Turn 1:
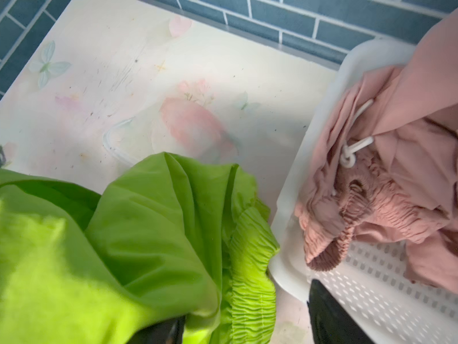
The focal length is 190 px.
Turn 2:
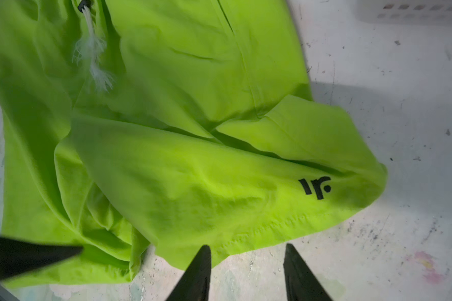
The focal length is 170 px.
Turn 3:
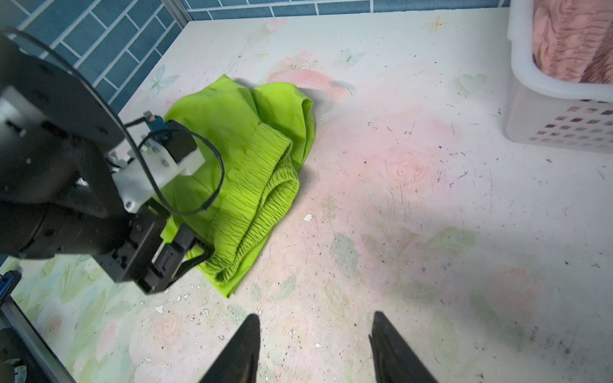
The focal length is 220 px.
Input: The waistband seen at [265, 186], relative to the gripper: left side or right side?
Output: Left.
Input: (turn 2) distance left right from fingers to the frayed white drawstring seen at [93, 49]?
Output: It comes to 197 millimetres to the left.
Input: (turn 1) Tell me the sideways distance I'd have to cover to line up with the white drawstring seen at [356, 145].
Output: Roughly 117 millimetres to the right for the white drawstring seen at [356, 145].
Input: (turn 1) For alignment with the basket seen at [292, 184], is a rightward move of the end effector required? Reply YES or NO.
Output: YES
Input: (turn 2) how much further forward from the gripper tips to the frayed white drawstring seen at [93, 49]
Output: 204 millimetres or so.
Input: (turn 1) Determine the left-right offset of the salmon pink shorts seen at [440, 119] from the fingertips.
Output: Probably 188 millimetres to the right.
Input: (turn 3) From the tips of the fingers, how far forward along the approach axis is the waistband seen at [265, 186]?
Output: 190 millimetres from the fingertips.
